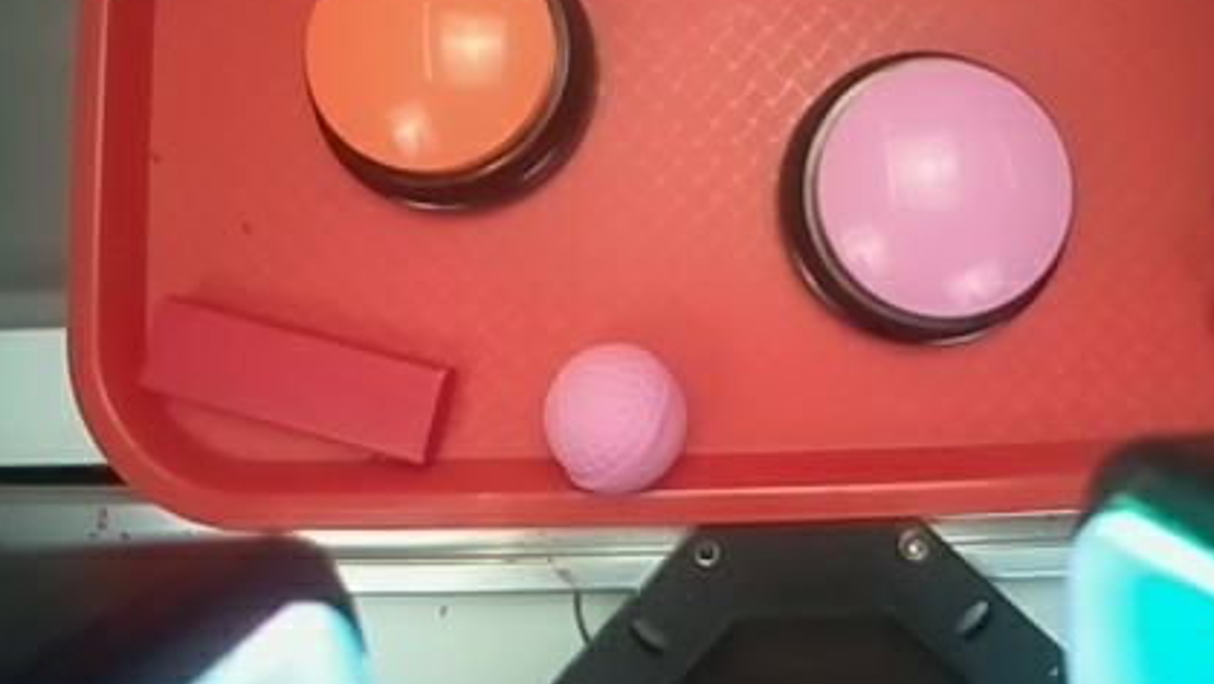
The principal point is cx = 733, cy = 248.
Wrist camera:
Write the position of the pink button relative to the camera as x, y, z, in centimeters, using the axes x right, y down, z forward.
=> (5.5, -1.6, 25.8)
